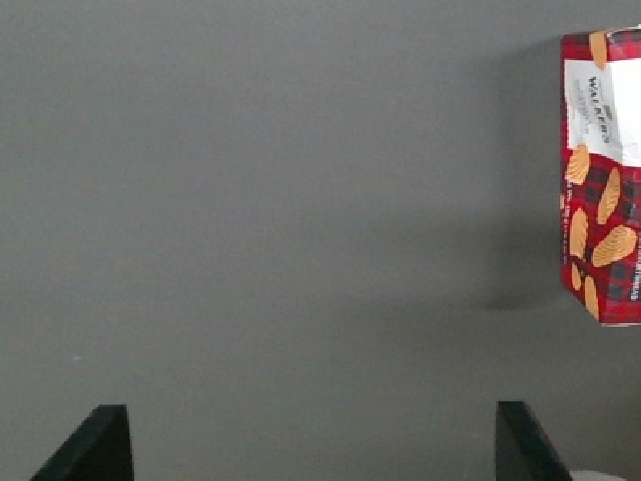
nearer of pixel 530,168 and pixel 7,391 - pixel 530,168
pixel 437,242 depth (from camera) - 54.7cm
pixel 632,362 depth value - 55.9cm
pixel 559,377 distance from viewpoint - 57.0cm
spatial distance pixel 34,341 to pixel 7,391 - 6.4cm
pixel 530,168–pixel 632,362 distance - 20.6cm
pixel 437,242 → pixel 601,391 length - 21.0cm
